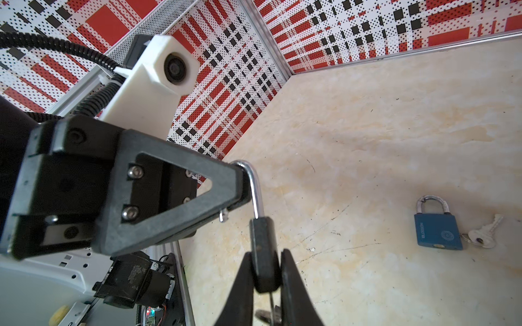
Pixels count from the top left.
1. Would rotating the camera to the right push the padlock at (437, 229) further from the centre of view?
no
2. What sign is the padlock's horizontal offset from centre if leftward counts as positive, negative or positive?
negative
